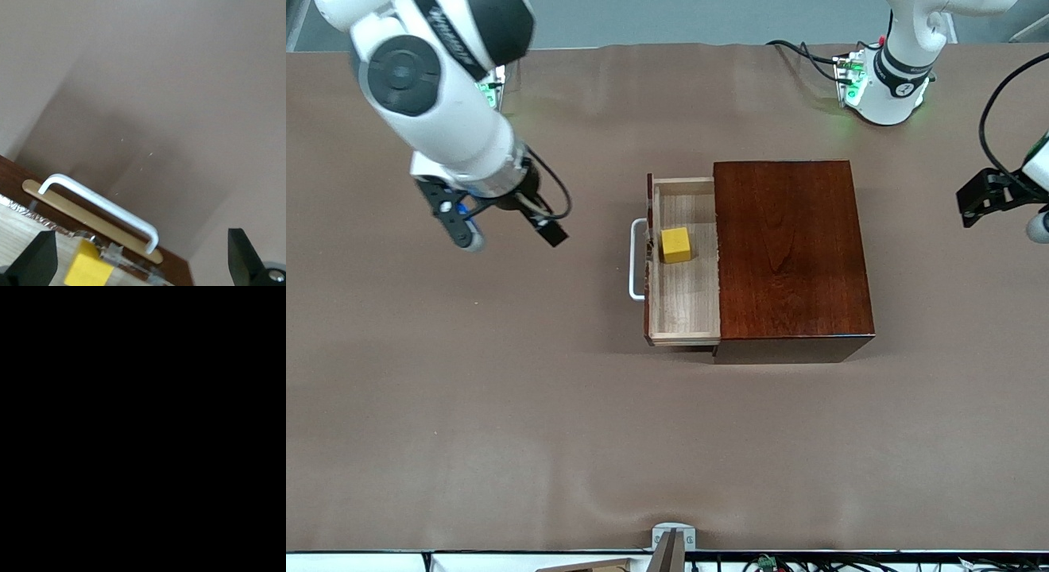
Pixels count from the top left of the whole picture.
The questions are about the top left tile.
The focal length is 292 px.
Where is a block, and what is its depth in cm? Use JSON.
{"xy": [88, 271], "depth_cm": 36.3}
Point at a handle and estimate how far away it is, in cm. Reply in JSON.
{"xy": [103, 203], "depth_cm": 36.4}
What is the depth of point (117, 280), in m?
0.429
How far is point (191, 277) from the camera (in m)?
0.408
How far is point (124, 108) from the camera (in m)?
0.482
